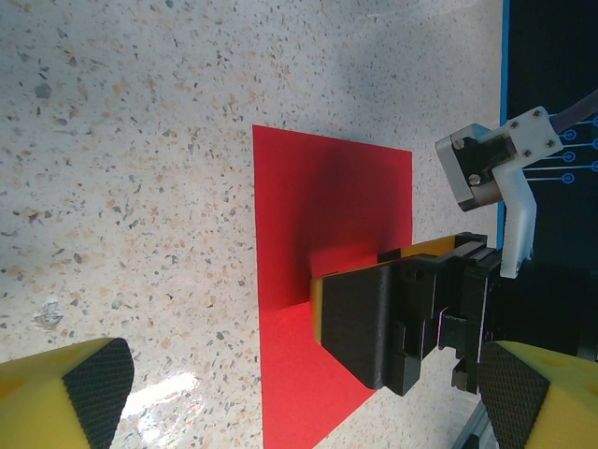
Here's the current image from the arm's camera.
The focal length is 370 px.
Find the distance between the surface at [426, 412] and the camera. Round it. About 39 cm.
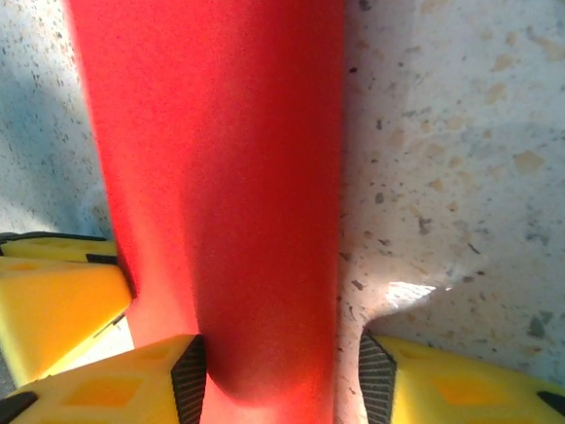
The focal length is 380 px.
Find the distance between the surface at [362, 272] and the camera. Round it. About 9 cm.
